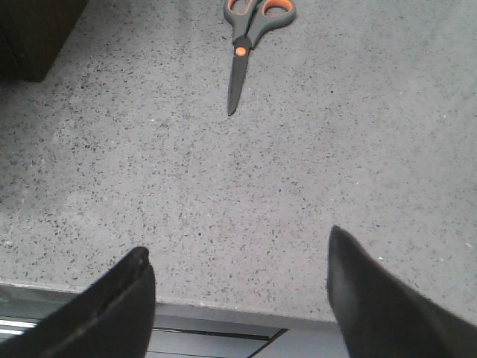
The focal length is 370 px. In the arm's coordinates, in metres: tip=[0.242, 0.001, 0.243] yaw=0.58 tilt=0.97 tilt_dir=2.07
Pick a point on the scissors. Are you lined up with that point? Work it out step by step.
Scissors: pixel (250, 24)
Spot straight below the gripper: (222, 348)
Offset right in the picture ≈ 0.028 m
Offset up in the picture ≈ 0.318 m
Picture right, in the arm's axes = (cos(yaw), sin(yaw)) = (cos(0.58), sin(0.58)) = (0.836, 0.548)
Picture up, in the arm's axes = (-sin(yaw), cos(yaw)) = (-0.548, 0.836)
Move = offset right × picture right + offset up × picture up = 0.028 × (0.836, 0.548) + 0.318 × (-0.548, 0.836) = (-0.151, 0.281) m
New position = tip + move = (0.242, 0.001) + (-0.151, 0.281) = (0.091, 0.282) m
Length of the move = √((-0.151)² + 0.281²) = 0.319 m
Lined up (within 0.02 m)? 0.319 ≥ 0.02, so no
